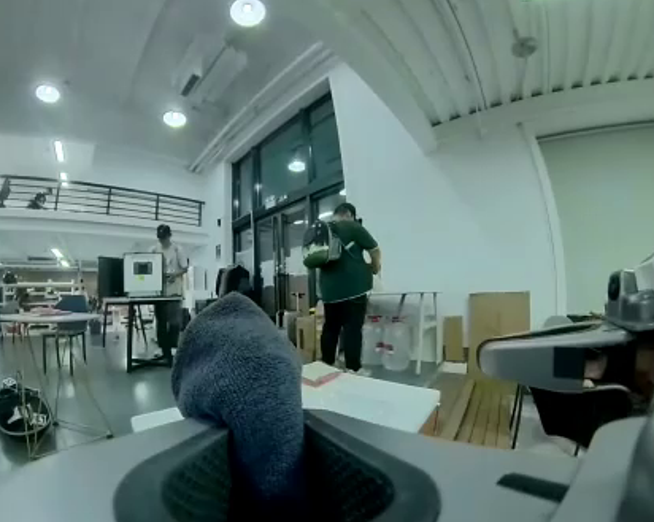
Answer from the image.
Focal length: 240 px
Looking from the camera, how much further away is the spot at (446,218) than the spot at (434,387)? 0.74 metres
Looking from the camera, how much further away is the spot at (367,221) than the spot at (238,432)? 3.19 metres
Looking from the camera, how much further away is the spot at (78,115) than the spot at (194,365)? 2.73 metres
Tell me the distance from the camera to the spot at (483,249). 2.51 metres
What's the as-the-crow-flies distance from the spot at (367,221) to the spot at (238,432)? 3.29 metres
